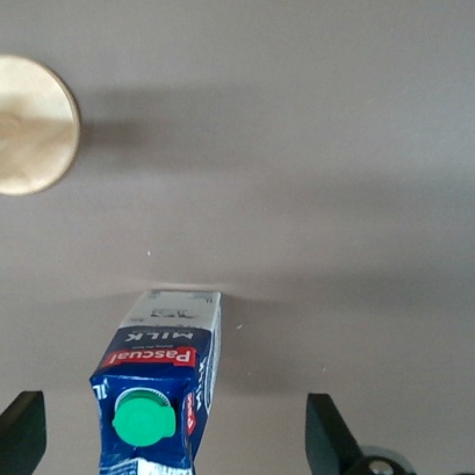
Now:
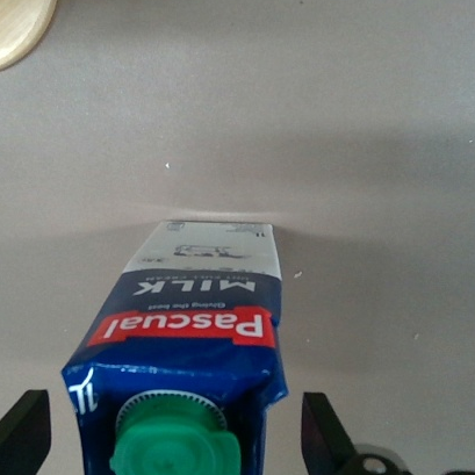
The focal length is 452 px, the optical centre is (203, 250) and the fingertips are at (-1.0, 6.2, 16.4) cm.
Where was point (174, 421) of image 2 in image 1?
[144, 402]
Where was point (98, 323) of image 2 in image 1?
[106, 355]
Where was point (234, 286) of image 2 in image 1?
[180, 336]
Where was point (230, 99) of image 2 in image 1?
[190, 210]
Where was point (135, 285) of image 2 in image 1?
[126, 335]
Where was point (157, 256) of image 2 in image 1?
[140, 317]
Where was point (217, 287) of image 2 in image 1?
[171, 336]
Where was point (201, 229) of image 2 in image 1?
[171, 296]
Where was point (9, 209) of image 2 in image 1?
[40, 282]
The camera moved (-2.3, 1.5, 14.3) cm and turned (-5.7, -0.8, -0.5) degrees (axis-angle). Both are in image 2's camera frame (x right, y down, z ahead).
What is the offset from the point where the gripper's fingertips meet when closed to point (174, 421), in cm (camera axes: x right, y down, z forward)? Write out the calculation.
Same point in image 1: (144, 402)
Lens distortion: small
With the camera's turn undone = (144, 402) rotated by (5.7, 0.8, 0.5) degrees = (151, 353)
Parallax in y = 353 - 421 = -68 px
Pixels from centre = 353 - 250 = 103 px
Depth = (focal length × move down - pixels from centre × move ahead) / parallax = (452 × 1.5 - 103 × 14.3) / (-68) = (678 - 1472.9) / (-68) = -794.9 / (-68) = 11.7 cm
Right of the camera = (x - centre x) × depth / focal length = (174 - 203) × 11.7 / 452 = -0.8 cm
Down from the camera = (y - centre y) × depth / focal length = (421 - 250) × 11.7 / 452 = 4.4 cm
From the fingertips = (right, down, depth) - fingertips = (-0.8, 4.4, 11.7) - (-1.0, 6.2, 16.4) = (0.2, -1.8, -4.7) cm
Would closing now pinch that exact spot? no
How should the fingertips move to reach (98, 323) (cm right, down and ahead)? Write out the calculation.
Same point in image 1: (106, 355)
Lens distortion: small
With the camera's turn undone = (106, 355) rotated by (5.7, 0.8, 0.5) degrees = (114, 307)
Parallax in x = 114 - 98 = 16 px
Pixels from centre = 114 - 203 = -89 px
Depth = (focal length × move right - pixels from centre × move ahead) / parallax = (452 × (-2.3) - (-89) × 14.3) / 16 = (-1039.6 - (-1272.7)) / 16 = 233.1 / 16 = 14.6 cm
Right of the camera = (x - centre x) × depth / focal length = (98 - 203) × 14.6 / 452 = -3.4 cm
Down from the camera = (y - centre y) × depth / focal length = (323 - 250) × 14.6 / 452 = 2.4 cm
From the fingertips = (right, down, depth) - fingertips = (-3.4, 2.4, 14.6) - (-1.0, 6.2, 16.4) = (-2.4, -3.8, -1.8) cm
Would closing now pinch that exact spot? no
